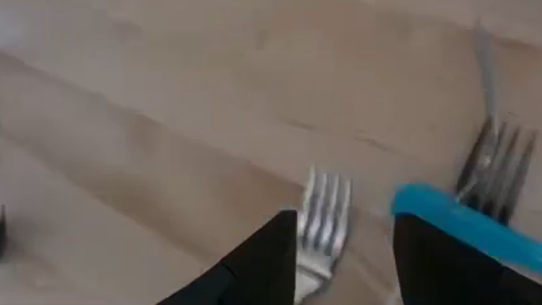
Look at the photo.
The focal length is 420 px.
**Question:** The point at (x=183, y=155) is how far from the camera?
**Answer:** I'd estimate 8.4 inches.

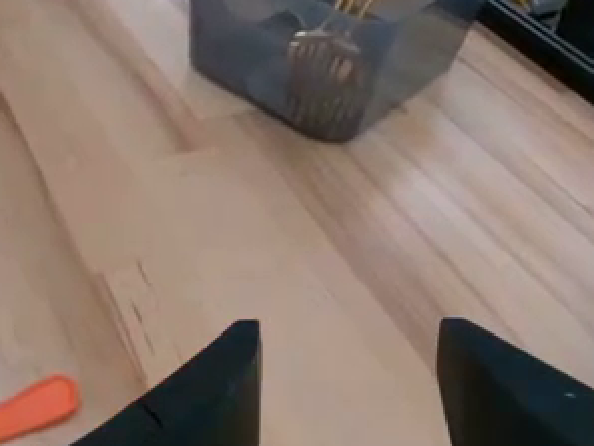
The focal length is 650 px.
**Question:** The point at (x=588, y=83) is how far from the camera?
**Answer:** I'd estimate 19.0 inches.

